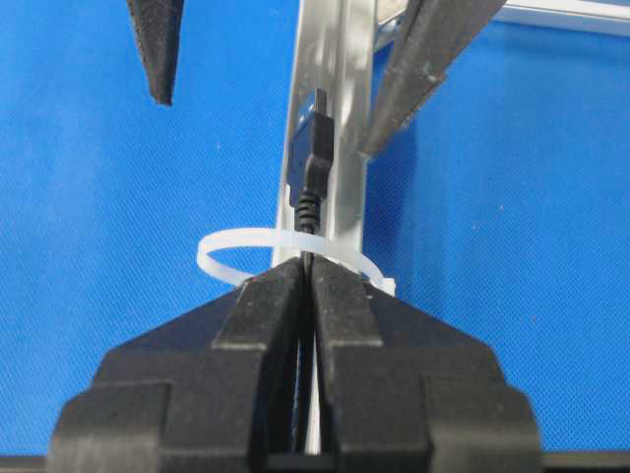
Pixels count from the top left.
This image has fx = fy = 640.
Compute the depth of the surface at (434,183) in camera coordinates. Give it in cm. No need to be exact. 26 centimeters.
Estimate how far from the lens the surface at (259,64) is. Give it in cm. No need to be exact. Somewhere near 27 centimeters.
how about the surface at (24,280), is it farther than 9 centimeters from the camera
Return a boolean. true
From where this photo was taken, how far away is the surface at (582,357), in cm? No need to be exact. The camera is 23 centimeters from the surface at (582,357).
